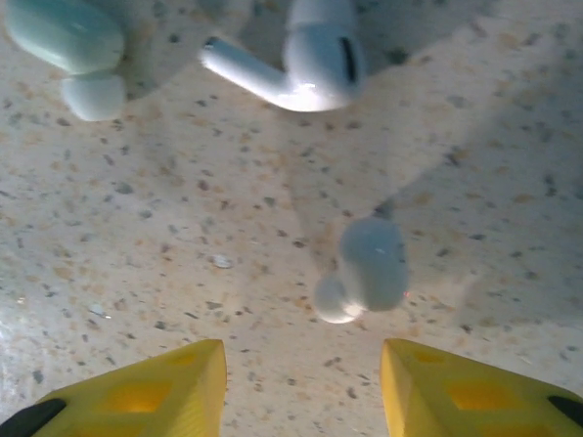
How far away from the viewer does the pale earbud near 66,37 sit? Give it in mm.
72 millimeters

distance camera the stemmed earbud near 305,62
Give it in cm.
6.8 centimeters

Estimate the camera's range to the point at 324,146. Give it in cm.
8.5 centimeters

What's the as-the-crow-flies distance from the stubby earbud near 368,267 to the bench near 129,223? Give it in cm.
6.1 centimeters

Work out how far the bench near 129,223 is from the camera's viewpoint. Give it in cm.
9.8 centimeters

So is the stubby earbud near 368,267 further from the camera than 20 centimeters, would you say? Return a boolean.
false

